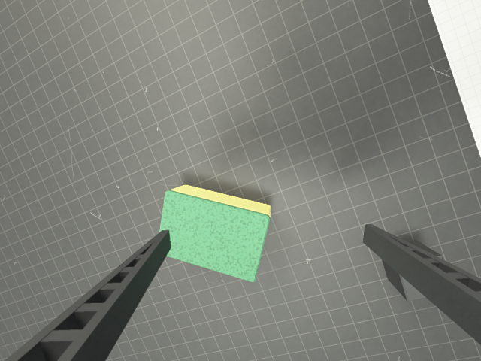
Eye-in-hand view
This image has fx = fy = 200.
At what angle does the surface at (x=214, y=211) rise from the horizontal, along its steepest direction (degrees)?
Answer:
0
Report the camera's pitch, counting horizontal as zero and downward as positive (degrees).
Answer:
78
